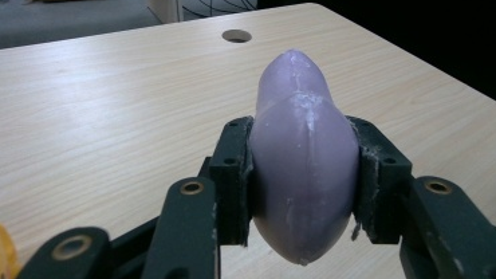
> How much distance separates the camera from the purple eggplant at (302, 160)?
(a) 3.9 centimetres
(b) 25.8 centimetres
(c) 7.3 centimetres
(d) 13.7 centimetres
c
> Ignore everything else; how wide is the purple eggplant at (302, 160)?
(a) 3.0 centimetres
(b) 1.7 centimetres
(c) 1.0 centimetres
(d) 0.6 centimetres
a
